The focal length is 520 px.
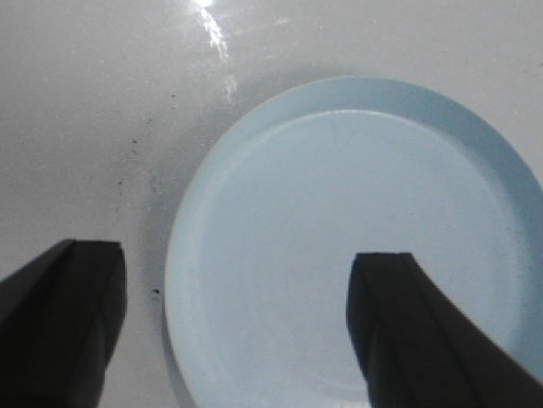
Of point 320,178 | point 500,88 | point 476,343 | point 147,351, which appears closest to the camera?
point 476,343

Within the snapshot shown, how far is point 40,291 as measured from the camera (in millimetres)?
89

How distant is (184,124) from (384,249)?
0.377 ft

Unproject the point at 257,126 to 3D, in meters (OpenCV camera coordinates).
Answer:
(-0.007, -0.038, 0.253)

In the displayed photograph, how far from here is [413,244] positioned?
0.861ft

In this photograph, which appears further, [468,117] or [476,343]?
[468,117]

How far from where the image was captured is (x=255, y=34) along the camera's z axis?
25.8 cm

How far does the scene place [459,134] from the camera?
27.0cm

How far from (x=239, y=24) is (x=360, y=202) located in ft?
0.355

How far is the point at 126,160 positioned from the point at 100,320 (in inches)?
6.33

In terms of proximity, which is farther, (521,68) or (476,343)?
(521,68)

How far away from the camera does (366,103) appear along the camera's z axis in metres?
0.264

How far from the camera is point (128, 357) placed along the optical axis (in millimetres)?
235

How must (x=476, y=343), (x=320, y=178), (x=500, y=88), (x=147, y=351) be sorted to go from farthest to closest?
(x=500, y=88) > (x=320, y=178) > (x=147, y=351) > (x=476, y=343)

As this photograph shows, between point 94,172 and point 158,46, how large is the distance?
69 millimetres

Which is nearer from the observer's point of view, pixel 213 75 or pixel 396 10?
pixel 213 75

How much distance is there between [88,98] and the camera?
241 millimetres

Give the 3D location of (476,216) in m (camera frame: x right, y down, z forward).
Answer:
(0.103, 0.006, 0.270)

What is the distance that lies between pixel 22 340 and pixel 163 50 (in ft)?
0.642

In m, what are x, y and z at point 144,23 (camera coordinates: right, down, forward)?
(-0.063, -0.089, 0.249)

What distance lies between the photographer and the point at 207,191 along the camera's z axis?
0.247 m

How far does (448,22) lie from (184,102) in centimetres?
14.7

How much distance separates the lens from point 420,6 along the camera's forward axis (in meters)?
0.275
